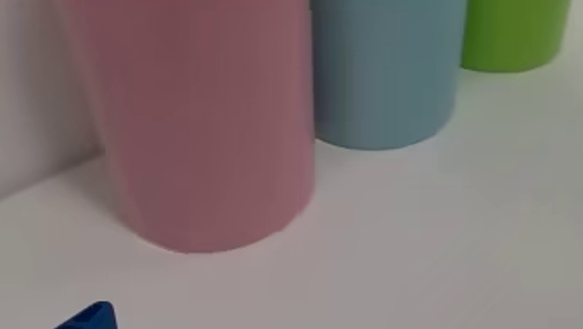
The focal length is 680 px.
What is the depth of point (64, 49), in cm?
49.9
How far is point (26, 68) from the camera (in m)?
0.487
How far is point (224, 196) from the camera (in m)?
0.448
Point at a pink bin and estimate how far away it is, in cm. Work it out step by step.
Position in the image: (191, 54)
Edge pixels: (72, 58), (309, 56)
Apparent size = √((309 - 72)² + (58 - 56)²) = 237 px
Physical size ≈ 14.4 cm
Distance from the camera = focal length · physical size / apparent size = 680 · 14.4 / 237 = 41.3 cm
